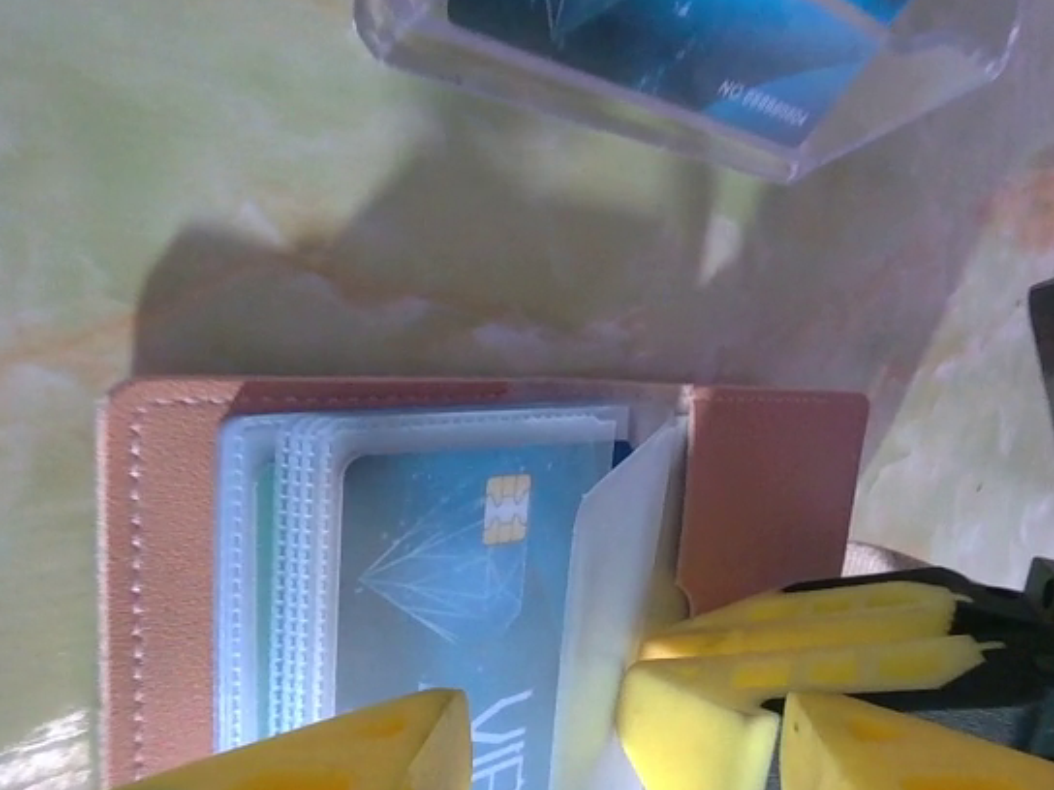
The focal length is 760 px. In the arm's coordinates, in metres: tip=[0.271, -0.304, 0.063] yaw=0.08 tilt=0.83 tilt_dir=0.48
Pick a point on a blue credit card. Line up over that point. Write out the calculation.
Blue credit card: at (433, 599)
Spot straight below the gripper: (471, 599)
Offset right in the image: about -0.006 m
Offset up in the image: about 0.002 m
Image right, in the arm's axes = (cos(yaw), sin(yaw)) = (cos(0.08), sin(0.08)) = (0.997, 0.080)
Image up, in the arm's axes = (-sin(yaw), cos(yaw)) = (-0.080, 0.997)
Move = offset right * image right + offset up * image up = -0.006 * (0.997, 0.080) + 0.002 * (-0.080, 0.997) = (-0.006, 0.002) m
New position = tip + move = (0.271, -0.304) + (-0.006, 0.002) = (0.265, -0.302) m
Distance to move = sqrt((-0.006)^2 + 0.002^2) = 0.006 m
Already lined up (within 0.02 m)? 0.006 < 0.02, so yes
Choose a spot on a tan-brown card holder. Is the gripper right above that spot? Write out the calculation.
Tan-brown card holder: at (772, 483)
Spot straight below the gripper: (471, 599)
Offset right in the image: about 0.079 m
Offset up in the image: about 0.005 m
Image right, in the arm's axes = (cos(yaw), sin(yaw)) = (cos(0.08), sin(0.08)) = (0.997, 0.080)
Image up, in the arm's axes = (-sin(yaw), cos(yaw)) = (-0.080, 0.997)
Move = offset right * image right + offset up * image up = 0.079 * (0.997, 0.080) + 0.005 * (-0.080, 0.997) = (0.078, 0.011) m
New position = tip + move = (0.271, -0.304) + (0.078, 0.011) = (0.349, -0.293) m
Distance to move = sqrt(0.078^2 + 0.011^2) = 0.079 m
Lined up (within 0.02 m)? 0.079 >= 0.02, so no
